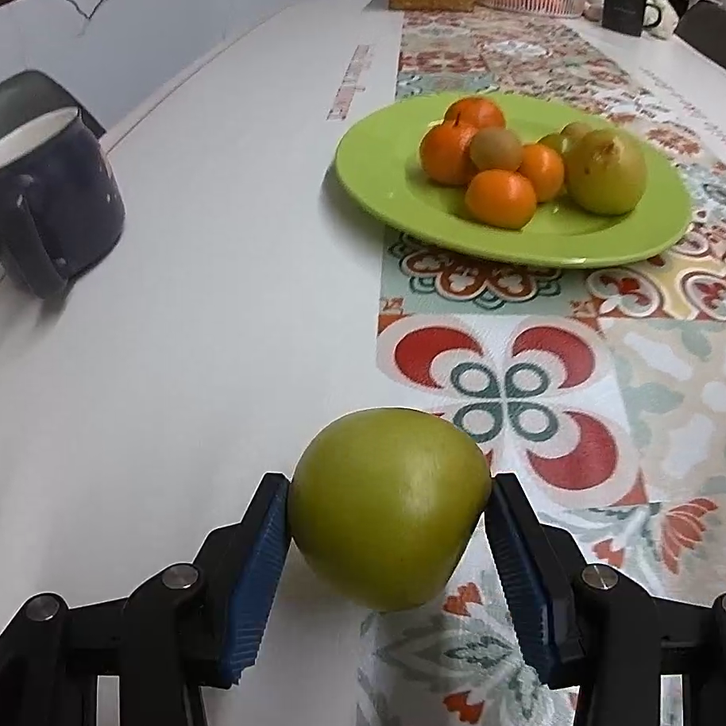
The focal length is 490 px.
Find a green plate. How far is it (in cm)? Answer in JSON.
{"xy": [378, 166], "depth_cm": 27.4}
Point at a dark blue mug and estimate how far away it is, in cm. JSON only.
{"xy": [47, 198], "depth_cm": 20.1}
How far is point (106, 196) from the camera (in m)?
0.239
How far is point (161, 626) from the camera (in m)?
0.062
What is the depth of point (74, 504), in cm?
15.5
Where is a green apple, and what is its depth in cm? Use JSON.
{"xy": [387, 496], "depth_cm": 9.6}
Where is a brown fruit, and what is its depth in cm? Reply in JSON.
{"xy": [497, 148], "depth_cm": 23.1}
